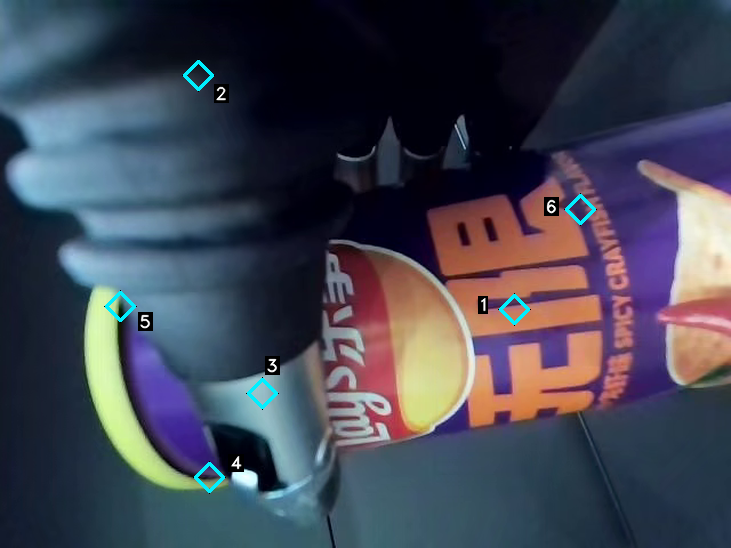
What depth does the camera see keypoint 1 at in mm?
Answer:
75 mm.
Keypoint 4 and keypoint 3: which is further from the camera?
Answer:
Keypoint 4.
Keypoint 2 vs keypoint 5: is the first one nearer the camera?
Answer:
Yes.
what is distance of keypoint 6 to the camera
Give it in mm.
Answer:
77 mm.
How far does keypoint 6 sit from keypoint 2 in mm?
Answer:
78 mm.
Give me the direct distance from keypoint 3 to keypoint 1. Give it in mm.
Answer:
55 mm.
